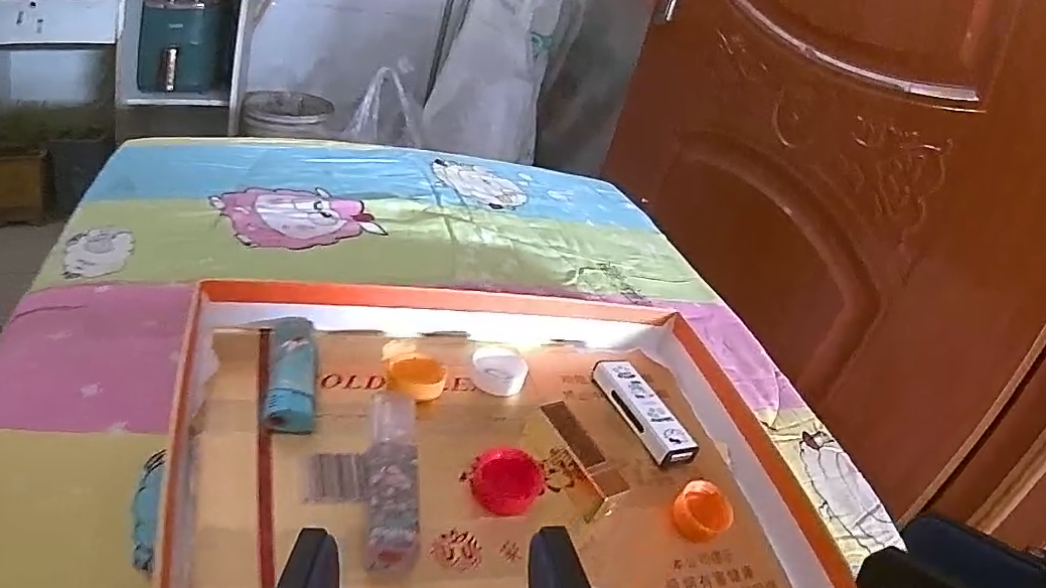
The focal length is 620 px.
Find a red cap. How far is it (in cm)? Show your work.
Position in the image: (507, 479)
Edges: (476, 458), (533, 504)
Size in the image = sqrt((533 - 476)^2 + (504 - 458)^2) = 73 px
Actual size ≈ 3.2 cm
Depth = focal length * actual size / size in the image = 620 * 3.2 / 73 = 27.2 cm
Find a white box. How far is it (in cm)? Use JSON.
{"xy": [646, 412], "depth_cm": 32.6}
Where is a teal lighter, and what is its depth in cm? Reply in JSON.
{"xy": [289, 387], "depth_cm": 28.0}
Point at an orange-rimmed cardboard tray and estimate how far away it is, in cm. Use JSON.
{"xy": [445, 303], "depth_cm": 34.9}
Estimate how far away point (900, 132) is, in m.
0.503
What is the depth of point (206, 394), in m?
0.285
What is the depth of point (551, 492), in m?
0.282
